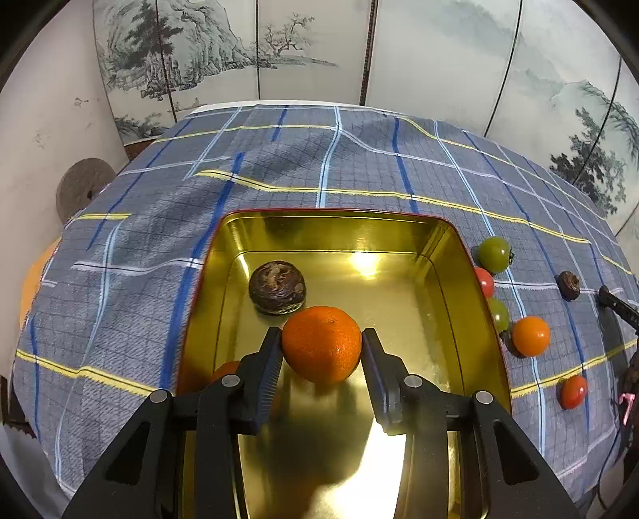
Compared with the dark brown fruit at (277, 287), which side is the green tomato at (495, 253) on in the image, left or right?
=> right
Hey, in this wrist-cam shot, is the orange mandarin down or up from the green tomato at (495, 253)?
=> down
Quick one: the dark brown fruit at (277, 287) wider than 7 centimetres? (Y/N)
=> N.
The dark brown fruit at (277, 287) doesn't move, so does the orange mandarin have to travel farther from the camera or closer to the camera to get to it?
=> farther
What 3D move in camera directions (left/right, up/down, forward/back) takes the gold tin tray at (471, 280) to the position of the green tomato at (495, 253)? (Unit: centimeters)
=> right 6.0 / up 2.2 / forward 4.2
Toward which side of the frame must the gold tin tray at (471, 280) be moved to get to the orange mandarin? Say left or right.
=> left
